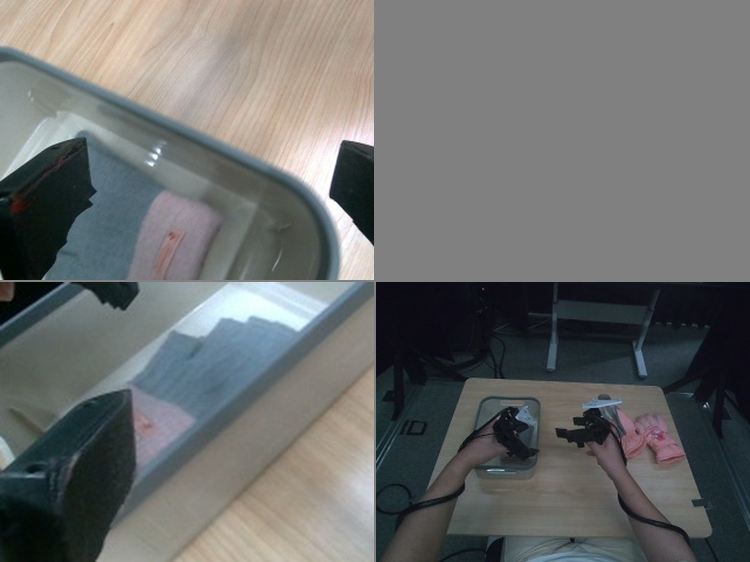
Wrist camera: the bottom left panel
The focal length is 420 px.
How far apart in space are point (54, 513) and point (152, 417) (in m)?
0.20

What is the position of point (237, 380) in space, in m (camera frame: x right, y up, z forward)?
(0.037, 0.031, 0.307)

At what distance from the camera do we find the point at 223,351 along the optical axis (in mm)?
321

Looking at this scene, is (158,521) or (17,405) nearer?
(158,521)

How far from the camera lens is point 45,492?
0.215 ft

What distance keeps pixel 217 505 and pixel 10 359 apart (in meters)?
0.19

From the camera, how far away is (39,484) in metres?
0.07

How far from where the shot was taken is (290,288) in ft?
1.16

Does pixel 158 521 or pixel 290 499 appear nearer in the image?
pixel 158 521

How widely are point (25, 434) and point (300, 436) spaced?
0.21 metres

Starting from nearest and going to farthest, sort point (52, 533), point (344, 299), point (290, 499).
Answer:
point (52, 533) < point (344, 299) < point (290, 499)

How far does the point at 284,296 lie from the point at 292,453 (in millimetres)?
158

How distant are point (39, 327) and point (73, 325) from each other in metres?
0.03

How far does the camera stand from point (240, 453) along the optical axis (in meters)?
0.23

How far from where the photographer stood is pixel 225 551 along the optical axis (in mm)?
249

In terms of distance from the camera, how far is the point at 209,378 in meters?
0.32

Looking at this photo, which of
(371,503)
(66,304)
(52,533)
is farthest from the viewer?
(66,304)

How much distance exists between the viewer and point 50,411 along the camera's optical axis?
0.36 m

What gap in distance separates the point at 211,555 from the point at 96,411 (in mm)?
186

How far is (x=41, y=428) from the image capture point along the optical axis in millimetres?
355

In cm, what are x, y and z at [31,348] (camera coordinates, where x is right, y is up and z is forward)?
(-11.5, 5.6, 32.9)

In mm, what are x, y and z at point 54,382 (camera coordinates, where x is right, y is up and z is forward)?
(-105, 32, 353)

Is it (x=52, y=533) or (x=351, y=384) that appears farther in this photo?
(x=351, y=384)
